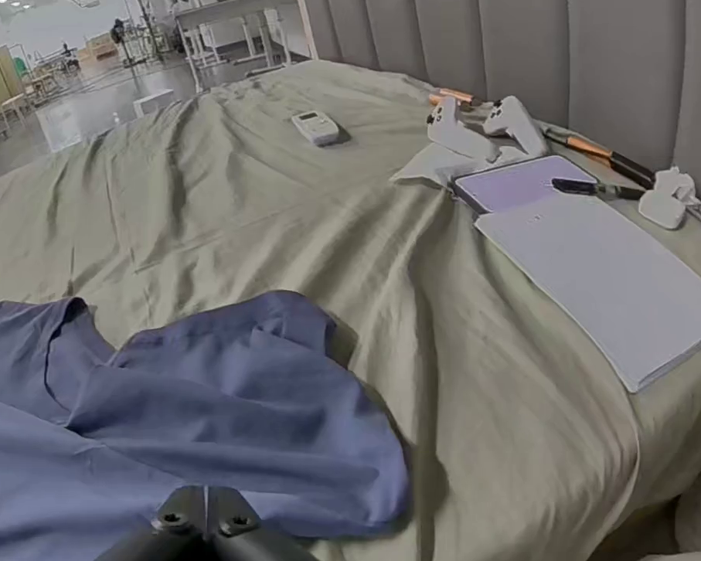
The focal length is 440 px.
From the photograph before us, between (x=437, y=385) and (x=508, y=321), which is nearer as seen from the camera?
(x=437, y=385)

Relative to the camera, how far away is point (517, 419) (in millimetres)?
245

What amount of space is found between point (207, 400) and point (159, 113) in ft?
3.037

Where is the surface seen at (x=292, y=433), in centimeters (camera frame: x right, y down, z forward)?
(-3.0, 8.6, 23.6)

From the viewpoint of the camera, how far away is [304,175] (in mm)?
526

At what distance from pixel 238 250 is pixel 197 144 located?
0.367 metres

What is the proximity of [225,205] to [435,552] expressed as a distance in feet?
1.366

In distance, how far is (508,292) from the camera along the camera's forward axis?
33.2 cm

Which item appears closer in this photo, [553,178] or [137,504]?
[137,504]

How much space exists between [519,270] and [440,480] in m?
0.196

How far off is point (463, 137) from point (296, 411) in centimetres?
42.2

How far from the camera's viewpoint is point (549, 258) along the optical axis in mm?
356

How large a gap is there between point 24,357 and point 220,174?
1.155 feet

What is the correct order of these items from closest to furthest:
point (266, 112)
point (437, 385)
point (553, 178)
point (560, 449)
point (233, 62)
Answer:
1. point (560, 449)
2. point (437, 385)
3. point (553, 178)
4. point (266, 112)
5. point (233, 62)

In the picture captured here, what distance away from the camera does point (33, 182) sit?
0.708 meters

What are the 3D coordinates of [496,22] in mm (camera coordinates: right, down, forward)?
(242, -372, 575)

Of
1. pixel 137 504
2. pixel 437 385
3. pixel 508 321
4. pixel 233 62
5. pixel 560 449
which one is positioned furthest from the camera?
pixel 233 62

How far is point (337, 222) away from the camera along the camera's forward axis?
0.428 metres

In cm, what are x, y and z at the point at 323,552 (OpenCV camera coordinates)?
(-0.5, 13.2, 18.9)

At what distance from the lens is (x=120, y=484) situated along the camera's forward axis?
0.668ft

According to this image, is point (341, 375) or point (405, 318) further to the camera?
point (405, 318)

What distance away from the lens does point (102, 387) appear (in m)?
0.243

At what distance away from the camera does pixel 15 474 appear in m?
0.201
